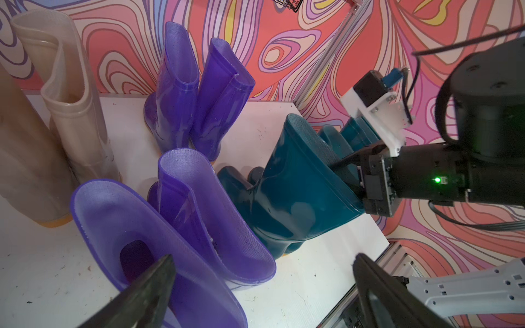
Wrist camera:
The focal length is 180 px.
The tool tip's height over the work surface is 349 millimeters.
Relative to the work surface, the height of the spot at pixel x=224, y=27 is 218 millimeters.
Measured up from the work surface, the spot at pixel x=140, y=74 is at 46 millimeters.
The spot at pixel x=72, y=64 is 266 millimeters above the work surface.
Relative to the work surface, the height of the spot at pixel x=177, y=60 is 269 millimeters.
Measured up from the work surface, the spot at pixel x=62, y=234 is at 0 millimeters.
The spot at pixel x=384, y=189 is 339 millimeters above the work surface.
